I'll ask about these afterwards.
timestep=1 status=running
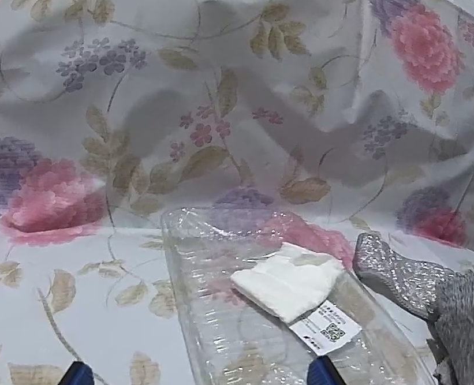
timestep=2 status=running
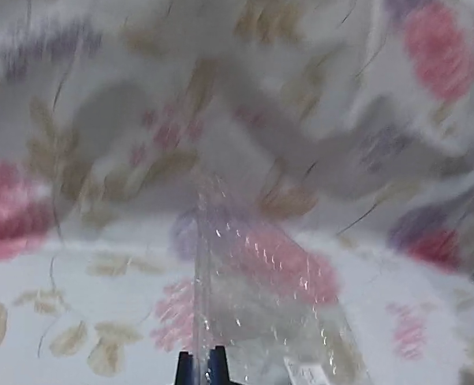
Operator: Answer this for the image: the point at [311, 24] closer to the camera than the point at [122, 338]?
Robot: No
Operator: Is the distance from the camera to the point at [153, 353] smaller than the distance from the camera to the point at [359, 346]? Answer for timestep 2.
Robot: Yes
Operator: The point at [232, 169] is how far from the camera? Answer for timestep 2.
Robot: 30.5cm or so.
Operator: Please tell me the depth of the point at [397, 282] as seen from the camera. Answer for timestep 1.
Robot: The point at [397, 282] sits about 29.0cm away.
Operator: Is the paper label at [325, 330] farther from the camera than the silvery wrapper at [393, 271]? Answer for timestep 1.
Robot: No
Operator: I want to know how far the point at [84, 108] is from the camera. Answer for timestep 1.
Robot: I'd estimate 28.7cm.
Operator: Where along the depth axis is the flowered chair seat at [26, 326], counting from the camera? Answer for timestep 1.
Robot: Depth: 19.4cm.
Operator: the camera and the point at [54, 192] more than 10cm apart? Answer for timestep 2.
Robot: Yes
